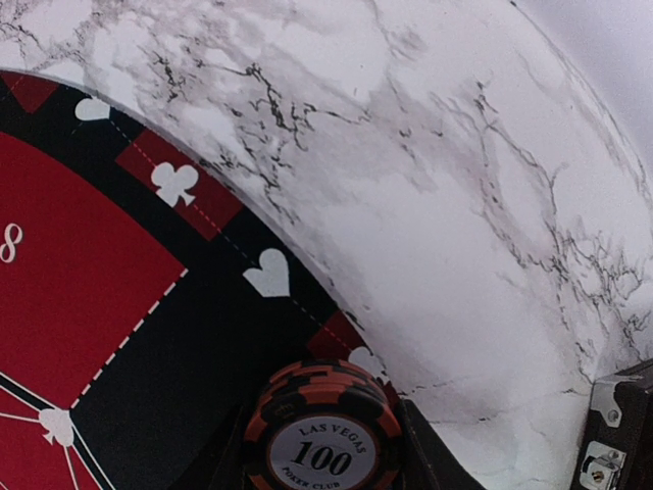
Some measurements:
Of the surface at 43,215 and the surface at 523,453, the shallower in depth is the surface at 43,215.
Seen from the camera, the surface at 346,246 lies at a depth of 11.1cm.
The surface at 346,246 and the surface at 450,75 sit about 8.4cm from each other.
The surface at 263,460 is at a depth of 7.5cm.
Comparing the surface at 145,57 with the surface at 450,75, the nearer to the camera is the surface at 145,57.
